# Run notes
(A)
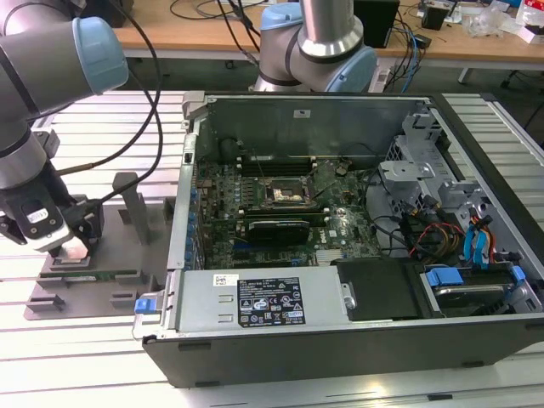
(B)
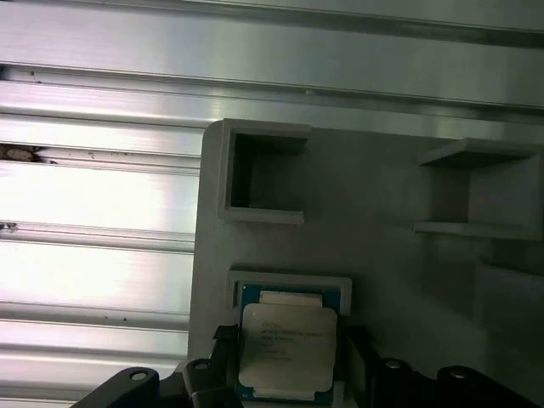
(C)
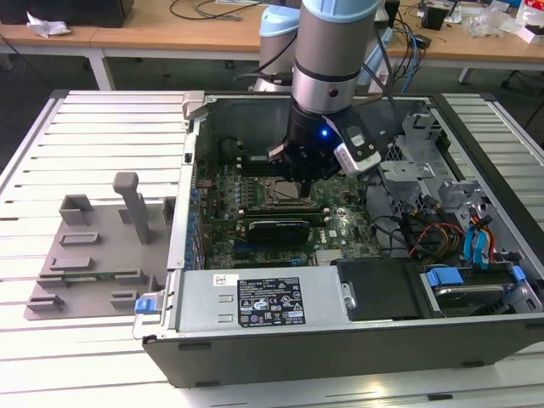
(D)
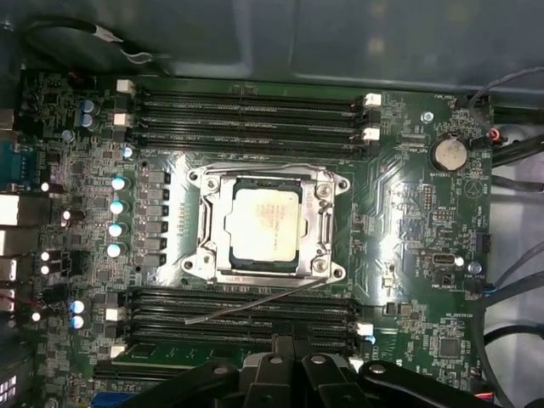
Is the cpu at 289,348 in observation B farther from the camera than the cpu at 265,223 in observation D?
no
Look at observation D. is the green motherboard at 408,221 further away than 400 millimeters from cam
no
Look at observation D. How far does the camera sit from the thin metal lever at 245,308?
213 millimeters
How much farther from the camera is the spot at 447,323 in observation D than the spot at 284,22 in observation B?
45 millimeters
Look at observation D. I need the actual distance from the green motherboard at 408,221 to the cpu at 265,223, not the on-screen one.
93 millimeters
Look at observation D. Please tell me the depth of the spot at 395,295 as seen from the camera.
216 millimeters
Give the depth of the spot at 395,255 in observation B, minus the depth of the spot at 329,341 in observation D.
-44 millimeters
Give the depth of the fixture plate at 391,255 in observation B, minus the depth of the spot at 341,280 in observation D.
-49 millimeters
